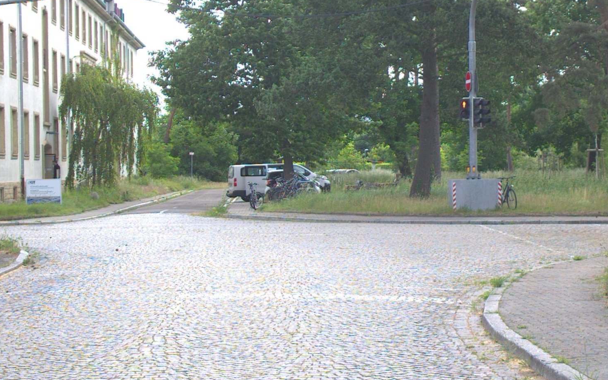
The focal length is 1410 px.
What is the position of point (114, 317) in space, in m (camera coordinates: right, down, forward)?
(-1.97, 1.31, 14.61)

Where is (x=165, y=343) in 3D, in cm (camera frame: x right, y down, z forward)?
(-120, 132, 1224)

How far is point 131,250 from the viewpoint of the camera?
25.8 metres

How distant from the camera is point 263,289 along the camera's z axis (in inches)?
687

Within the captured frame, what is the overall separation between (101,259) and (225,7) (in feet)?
137

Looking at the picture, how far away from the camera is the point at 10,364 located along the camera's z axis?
1099 centimetres

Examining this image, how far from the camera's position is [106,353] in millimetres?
11514

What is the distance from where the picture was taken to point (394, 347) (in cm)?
1213

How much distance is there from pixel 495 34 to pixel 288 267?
24.4 metres

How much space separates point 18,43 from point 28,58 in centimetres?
269

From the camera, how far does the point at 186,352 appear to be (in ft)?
37.9

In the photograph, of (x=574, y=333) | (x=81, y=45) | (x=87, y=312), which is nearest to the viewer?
(x=574, y=333)

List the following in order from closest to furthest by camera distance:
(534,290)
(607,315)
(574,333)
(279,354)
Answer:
(279,354)
(574,333)
(607,315)
(534,290)

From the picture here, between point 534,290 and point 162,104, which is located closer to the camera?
point 534,290

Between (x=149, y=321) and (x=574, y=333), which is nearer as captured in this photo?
(x=574, y=333)

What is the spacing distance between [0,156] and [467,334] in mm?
43894

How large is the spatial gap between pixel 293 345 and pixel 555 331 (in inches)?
92.7

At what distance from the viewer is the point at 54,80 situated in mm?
68245

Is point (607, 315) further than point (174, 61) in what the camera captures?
No

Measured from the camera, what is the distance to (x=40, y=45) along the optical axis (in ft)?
212

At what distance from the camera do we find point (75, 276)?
65.7 feet

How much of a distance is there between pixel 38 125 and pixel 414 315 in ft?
169

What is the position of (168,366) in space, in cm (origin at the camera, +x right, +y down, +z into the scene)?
(-104, 134, 1077)
